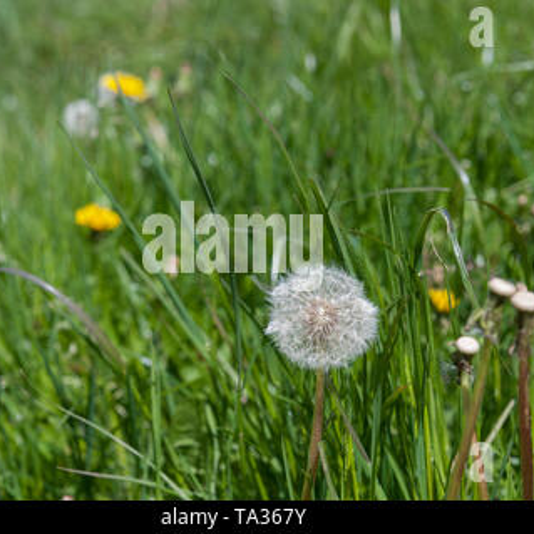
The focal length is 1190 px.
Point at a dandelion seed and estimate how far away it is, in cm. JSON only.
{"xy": [322, 317], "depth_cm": 49.6}
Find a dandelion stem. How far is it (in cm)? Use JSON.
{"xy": [524, 405], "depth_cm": 46.2}
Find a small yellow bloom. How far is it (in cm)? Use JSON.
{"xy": [124, 86], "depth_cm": 95.5}
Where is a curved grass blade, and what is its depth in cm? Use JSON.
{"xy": [72, 308], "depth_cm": 52.5}
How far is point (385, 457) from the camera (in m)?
0.517
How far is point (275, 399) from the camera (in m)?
0.576
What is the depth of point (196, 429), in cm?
62.1
